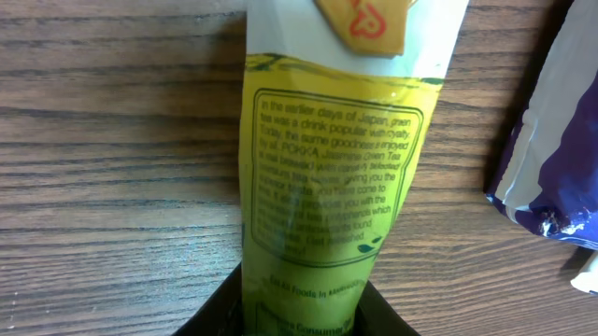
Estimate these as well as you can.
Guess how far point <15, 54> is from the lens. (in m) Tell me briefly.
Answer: 0.09 m or so.
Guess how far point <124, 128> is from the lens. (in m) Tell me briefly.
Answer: 0.10 m or so.
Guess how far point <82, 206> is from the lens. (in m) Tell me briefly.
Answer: 0.10 m or so.
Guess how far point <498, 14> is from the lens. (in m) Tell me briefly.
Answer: 0.11 m or so.
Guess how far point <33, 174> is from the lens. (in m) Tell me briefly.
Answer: 0.10 m or so.
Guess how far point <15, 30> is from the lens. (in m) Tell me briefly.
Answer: 0.09 m or so.
